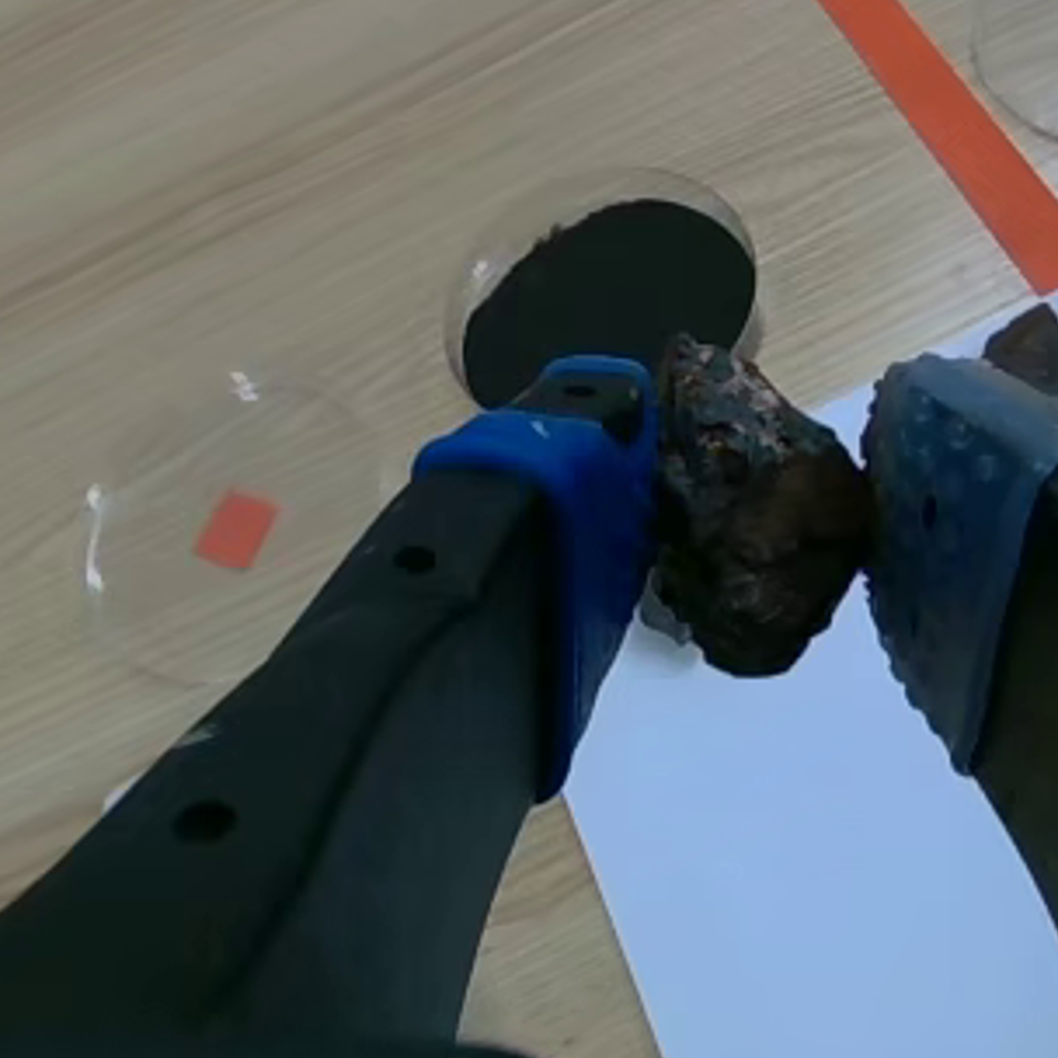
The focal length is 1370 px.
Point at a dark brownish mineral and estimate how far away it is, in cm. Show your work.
Location: (753, 530)
Edges: (659, 503), (875, 514)
Size in pixels = √((875 - 659)² + (514 - 503)²) = 216 px
Actual size ≈ 2.2 cm
Depth = focal length · actual size / size in pixels = 1370 · 2.2 / 216 = 14.0 cm
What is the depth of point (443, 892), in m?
0.099
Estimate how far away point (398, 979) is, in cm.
8.9
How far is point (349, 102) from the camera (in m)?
0.444
